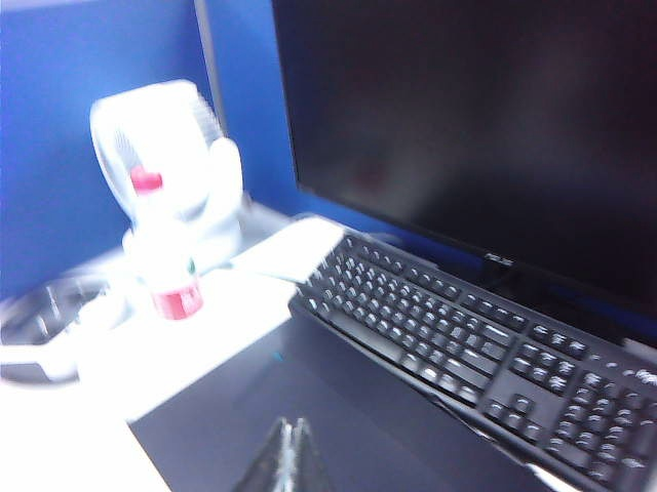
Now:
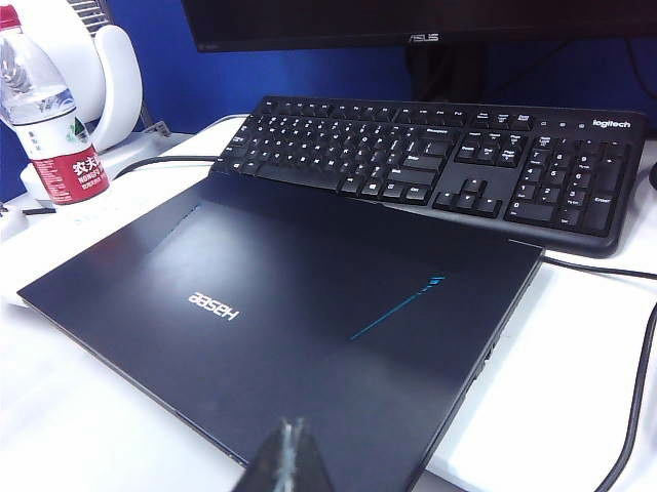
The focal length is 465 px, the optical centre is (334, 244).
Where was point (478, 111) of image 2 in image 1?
[538, 322]
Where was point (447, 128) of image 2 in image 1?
[505, 330]
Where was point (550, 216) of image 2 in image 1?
[586, 464]
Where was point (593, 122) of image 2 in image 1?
[639, 372]
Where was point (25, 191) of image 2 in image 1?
[122, 249]
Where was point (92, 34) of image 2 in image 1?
[206, 141]
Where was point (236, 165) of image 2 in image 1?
[312, 302]
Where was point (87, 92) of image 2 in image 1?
[195, 197]
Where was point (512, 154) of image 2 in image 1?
[562, 382]
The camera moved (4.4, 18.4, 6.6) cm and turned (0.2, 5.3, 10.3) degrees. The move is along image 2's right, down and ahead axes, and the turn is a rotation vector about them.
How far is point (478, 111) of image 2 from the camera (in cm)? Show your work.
Match in image 1: (538, 322)
Lens distortion: small
Without the rotation = (538, 322) rotated by (-0.2, -5.3, -10.3) degrees = (499, 288)
Parallax in y = 288 − 111 = 177 px
Pixels from centre = 288 − 244 = 44 px
Depth = (focal length × move down − pixels from centre × move ahead) / parallax = (465 × 18.4 − 44 × 6.6) / 177 = (8556 − 290.4) / 177 = 8265.6 / 177 = 46.7 cm
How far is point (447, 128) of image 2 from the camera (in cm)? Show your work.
Match in image 1: (505, 330)
Lens distortion: small
Without the rotation = (505, 330) rotated by (-0.2, -5.3, -10.3) degrees = (470, 302)
Parallax in y = 302 − 128 = 174 px
Pixels from centre = 302 − 244 = 58 px
Depth = (focal length × move down − pixels from centre × move ahead) / parallax = (465 × 18.4 − 58 × 6.6) / 174 = (8556 − 382.8) / 174 = 8173.2 / 174 = 47.0 cm
